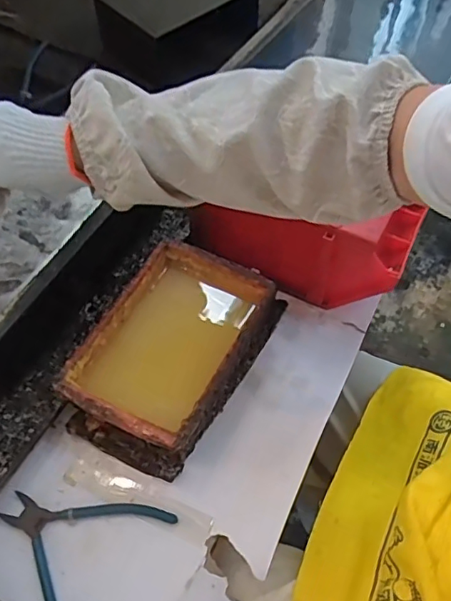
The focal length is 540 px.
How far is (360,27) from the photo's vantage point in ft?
3.552

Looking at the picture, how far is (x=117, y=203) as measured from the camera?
0.405 metres

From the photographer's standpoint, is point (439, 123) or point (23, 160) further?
point (23, 160)

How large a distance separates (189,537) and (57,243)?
31.3cm

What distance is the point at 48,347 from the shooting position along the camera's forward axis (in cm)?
56.9

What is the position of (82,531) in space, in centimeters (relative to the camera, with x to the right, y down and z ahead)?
(-12.6, 20.5, 46.0)

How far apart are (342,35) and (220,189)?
2.872 feet

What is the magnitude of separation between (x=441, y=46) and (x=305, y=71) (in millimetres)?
810

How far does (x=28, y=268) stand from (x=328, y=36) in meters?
0.878

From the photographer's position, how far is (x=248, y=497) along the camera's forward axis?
19.08 inches

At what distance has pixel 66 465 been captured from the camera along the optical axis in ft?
1.641

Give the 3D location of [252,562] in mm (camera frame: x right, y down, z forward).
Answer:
(23, 225, 439)

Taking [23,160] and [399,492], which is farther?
[399,492]

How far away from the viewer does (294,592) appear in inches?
18.10

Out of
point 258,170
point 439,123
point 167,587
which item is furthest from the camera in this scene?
point 167,587

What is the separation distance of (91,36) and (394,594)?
37.02 inches

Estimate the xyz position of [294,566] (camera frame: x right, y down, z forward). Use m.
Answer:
(0.068, 0.262, 0.501)

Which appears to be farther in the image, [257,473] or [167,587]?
[257,473]

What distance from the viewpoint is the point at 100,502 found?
18.63 inches

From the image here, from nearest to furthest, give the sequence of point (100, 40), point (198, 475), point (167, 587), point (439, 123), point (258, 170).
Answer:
point (439, 123) → point (258, 170) → point (167, 587) → point (198, 475) → point (100, 40)

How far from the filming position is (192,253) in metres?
0.564

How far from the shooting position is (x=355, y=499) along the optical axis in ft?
1.757

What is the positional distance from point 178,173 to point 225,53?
0.686m
